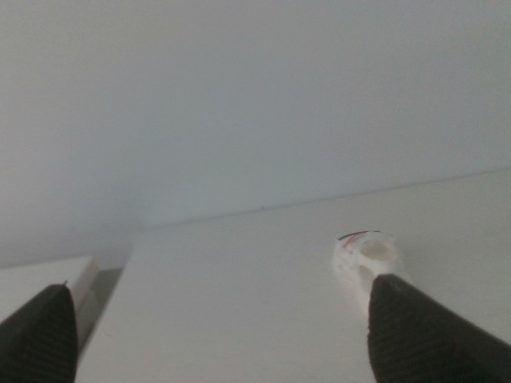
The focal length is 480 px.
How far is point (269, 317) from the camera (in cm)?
44.0
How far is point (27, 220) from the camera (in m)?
0.693
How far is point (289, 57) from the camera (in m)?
0.575
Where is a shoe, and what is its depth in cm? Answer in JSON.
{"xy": [366, 259], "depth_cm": 44.4}
